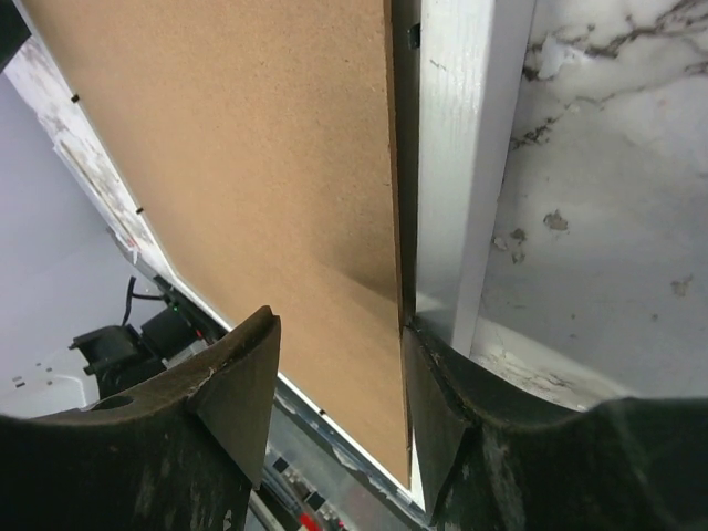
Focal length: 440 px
Input: What's the additional depth of the backing panel located at x=222, y=166 compared with point x=429, y=99?
Output: 4.3 in
Input: distance from point x=85, y=226 to the backing panel located at x=222, y=166?
Output: 26.9 in
Input: is point x=612, y=349 closer than 8 in to the camera
Return a boolean.
Output: true
Input: How far are point x=612, y=349 and point x=175, y=387 from each other?
Output: 4.2 in
Input: am i right that point x=175, y=387 is further from camera than point x=137, y=138
Return a boolean.
Output: false
Input: Distance from camera: which is greater, point x=210, y=319 or point x=373, y=227?
Output: point x=210, y=319
Input: Range to point x=85, y=226?
Output: 29.4 in
